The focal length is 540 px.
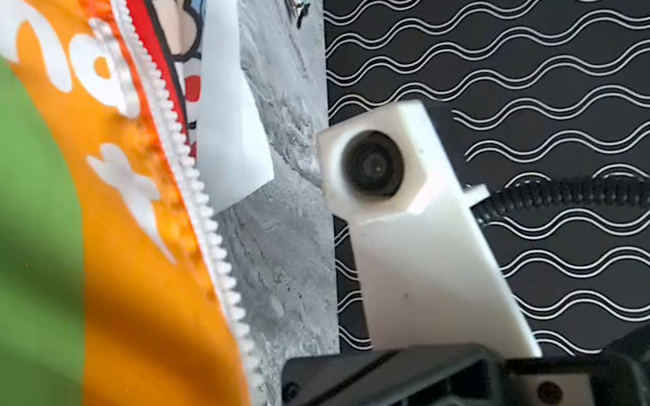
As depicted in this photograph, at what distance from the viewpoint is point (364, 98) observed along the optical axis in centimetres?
75.1

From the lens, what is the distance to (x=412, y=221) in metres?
0.181

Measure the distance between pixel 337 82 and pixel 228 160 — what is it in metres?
0.475

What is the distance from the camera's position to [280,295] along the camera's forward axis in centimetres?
49.5

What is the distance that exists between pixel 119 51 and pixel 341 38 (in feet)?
2.150

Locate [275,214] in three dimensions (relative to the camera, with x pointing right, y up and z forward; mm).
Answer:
(-49, -9, 498)

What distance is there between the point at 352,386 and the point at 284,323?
1.215 feet

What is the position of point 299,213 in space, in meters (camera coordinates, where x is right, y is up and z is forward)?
(-0.031, -0.009, 0.561)

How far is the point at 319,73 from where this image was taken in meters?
0.669

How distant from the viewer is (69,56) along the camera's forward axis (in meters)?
0.125

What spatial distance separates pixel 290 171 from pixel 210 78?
0.883 feet

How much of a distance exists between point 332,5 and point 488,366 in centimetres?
69.9

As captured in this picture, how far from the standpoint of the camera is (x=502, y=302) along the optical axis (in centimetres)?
17.9

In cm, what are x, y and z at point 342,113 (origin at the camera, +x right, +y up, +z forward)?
(1.7, 11.5, 75.8)

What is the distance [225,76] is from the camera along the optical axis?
0.295 metres

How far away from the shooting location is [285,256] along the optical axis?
51.4 centimetres

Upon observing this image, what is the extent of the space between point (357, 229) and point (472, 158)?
539 millimetres

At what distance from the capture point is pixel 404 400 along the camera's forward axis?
13.4 centimetres
